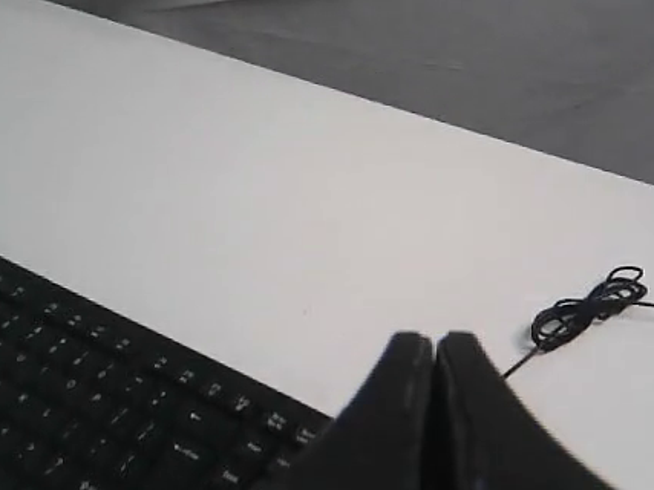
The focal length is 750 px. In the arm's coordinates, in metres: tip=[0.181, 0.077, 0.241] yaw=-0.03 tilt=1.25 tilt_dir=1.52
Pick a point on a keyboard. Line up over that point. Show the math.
Keyboard: at (92, 437)
Spot straight below the gripper: below the image
Error right in the image ~ -0.151 m
Error up in the image ~ 0.163 m
Image right, in the arm's axes = (cos(yaw), sin(yaw)) = (cos(-0.03), sin(-0.03)) = (1.000, -0.030)
Image up, in the arm's axes = (-sin(yaw), cos(yaw)) = (0.030, 1.000)
Move = error right * image right + error up * image up = -0.151 * (1.000, -0.030) + 0.163 * (0.030, 1.000) = (-0.146, 0.168) m
Target = tip + move = (0.181, 0.077) + (-0.146, 0.168) = (0.035, 0.245) m
Distance to move = sqrt((-0.146)**2 + 0.168**2) = 0.223 m
Lined up to begin with (within 0.02 m)? 0.223 >= 0.02, so no
